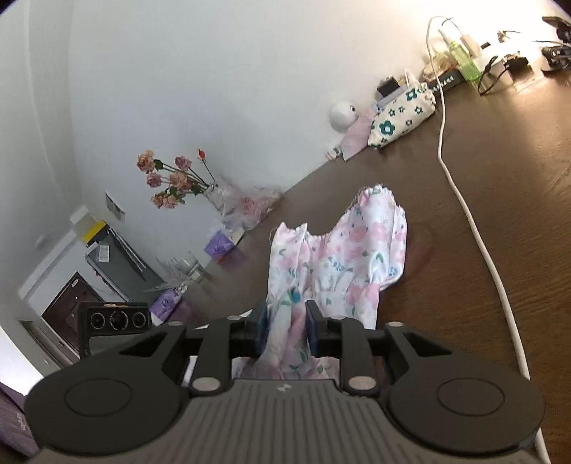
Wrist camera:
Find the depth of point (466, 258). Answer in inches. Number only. 6.1
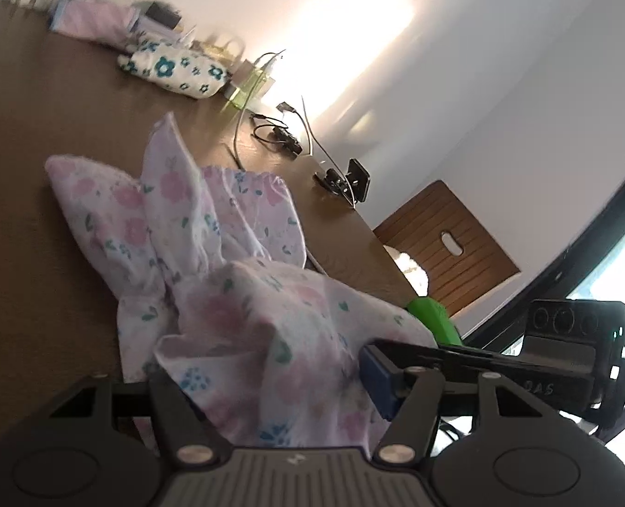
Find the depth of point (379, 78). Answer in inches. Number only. 35.4
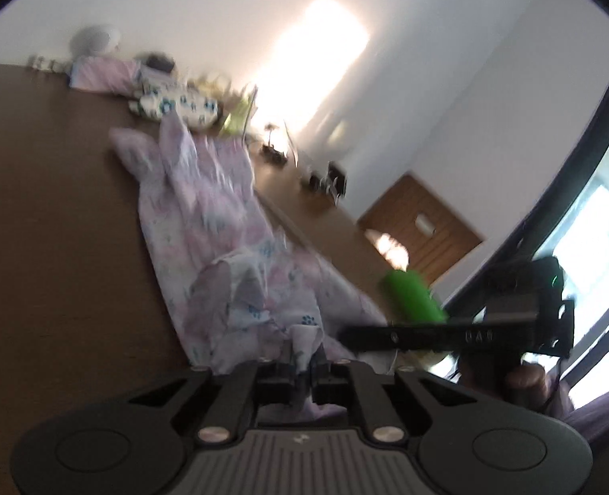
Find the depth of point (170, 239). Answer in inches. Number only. 8.0
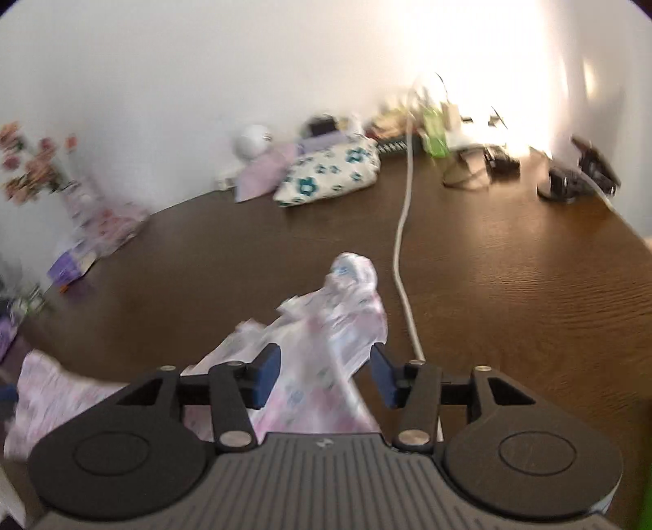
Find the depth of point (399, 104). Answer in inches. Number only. 22.2
